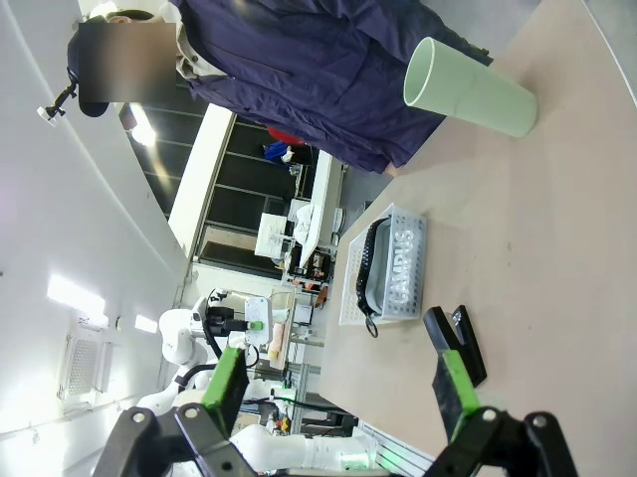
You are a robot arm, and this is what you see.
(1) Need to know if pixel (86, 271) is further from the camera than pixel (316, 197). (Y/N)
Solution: Y
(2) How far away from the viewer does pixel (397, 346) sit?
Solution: 0.67 metres
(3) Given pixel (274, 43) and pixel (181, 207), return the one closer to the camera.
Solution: Pixel (274, 43)
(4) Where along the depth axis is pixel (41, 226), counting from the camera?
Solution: 1.94 metres
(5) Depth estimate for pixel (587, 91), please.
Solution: 0.28 metres
